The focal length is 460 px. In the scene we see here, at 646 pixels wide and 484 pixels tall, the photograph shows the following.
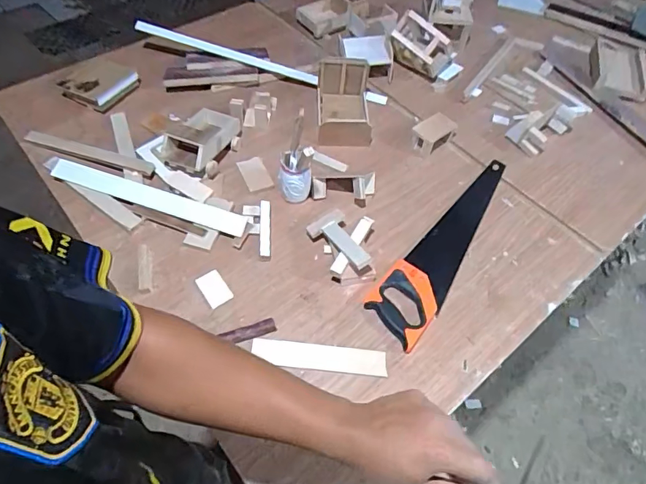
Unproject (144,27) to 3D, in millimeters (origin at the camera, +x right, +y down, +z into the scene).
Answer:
(-442, -534, 1135)

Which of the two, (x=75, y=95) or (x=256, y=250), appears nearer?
(x=256, y=250)

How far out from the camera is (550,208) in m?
0.987

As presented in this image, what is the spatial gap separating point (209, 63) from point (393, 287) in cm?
70.5

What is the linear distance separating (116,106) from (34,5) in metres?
1.809

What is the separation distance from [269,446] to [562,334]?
1.307 metres

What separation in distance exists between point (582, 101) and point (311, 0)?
31.06 inches

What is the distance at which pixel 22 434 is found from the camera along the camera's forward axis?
0.215 meters

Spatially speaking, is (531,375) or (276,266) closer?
(276,266)

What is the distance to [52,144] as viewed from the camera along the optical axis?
97.0cm

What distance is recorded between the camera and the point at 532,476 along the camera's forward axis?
1.323 m

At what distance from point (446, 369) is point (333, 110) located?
64.9 cm

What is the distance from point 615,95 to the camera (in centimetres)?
117.5

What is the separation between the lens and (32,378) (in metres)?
0.233

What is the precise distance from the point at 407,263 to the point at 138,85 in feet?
2.504

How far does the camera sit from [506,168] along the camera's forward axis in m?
1.041

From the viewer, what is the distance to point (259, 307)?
2.669 feet

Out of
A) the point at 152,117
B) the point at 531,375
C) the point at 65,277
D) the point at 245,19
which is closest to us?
the point at 65,277

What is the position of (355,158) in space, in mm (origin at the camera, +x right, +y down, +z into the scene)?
(73, -191, 1042)

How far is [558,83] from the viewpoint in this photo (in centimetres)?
120.1

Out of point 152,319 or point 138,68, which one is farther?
point 138,68

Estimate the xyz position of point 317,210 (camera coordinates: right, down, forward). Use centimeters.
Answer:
(-1.1, -6.5, 93.8)

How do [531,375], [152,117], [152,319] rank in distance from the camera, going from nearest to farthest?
[152,319] < [152,117] < [531,375]
